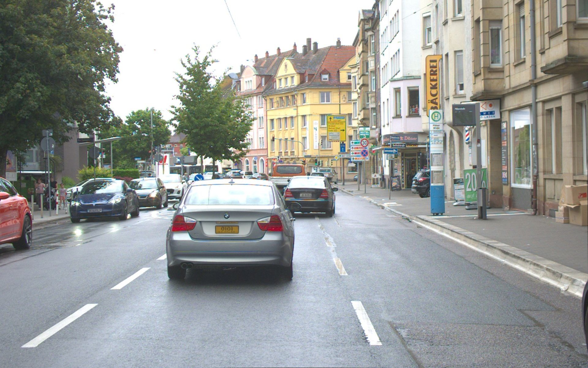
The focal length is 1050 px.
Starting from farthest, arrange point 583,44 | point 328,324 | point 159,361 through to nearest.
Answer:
point 583,44, point 328,324, point 159,361

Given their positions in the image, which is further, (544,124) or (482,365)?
(544,124)

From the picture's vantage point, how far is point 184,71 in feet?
151

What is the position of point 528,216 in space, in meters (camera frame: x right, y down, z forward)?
(6.75, 1.04, 29.95)

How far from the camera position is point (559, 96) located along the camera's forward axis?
2953cm

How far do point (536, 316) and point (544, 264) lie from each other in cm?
555

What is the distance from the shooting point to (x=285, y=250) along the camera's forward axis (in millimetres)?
13458

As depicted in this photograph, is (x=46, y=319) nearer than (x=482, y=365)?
No

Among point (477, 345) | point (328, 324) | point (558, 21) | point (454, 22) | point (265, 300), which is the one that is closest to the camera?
point (477, 345)

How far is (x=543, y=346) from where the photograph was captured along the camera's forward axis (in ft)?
31.7

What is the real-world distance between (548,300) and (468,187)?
99.9 feet

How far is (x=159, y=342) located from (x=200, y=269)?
164 inches

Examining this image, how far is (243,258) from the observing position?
1336cm

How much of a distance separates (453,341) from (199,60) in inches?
1467

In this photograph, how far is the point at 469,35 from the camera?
146ft

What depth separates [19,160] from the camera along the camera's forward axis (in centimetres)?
4619

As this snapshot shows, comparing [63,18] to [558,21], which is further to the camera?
[63,18]

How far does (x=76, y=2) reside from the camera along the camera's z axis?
4546 cm

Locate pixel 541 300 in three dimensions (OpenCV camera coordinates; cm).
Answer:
(311, 149, 1309)

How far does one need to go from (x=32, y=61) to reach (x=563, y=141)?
24.0 meters

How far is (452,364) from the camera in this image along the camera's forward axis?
868 cm

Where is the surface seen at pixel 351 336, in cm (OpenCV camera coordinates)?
(55, 144, 975)

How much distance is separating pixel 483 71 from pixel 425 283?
81.0 feet
